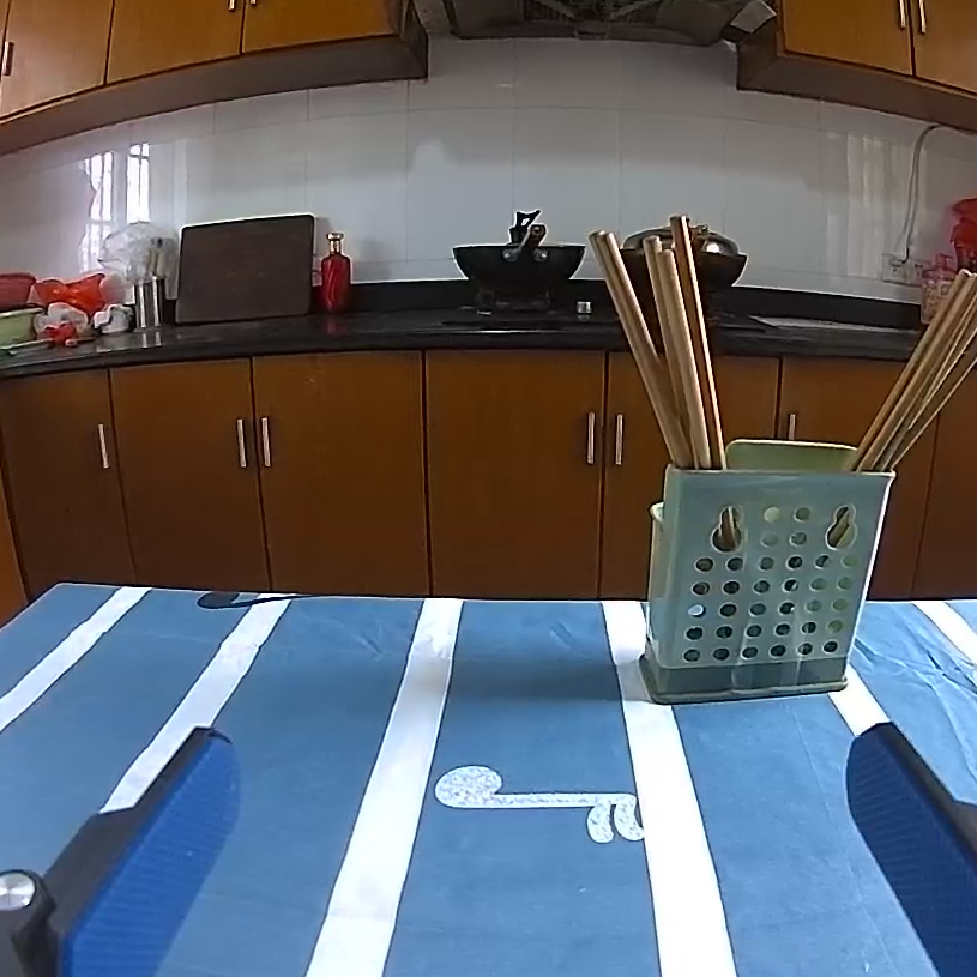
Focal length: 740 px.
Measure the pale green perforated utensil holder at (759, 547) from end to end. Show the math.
Actual span ≈ 15.8 cm
Endpoints: (759, 696), (775, 441)
Span in pixels = √((775 − 759)² + (696 − 441)²) = 256 px
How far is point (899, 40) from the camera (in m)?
1.440
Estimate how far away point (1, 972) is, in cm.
4.9
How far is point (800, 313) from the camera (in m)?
2.036
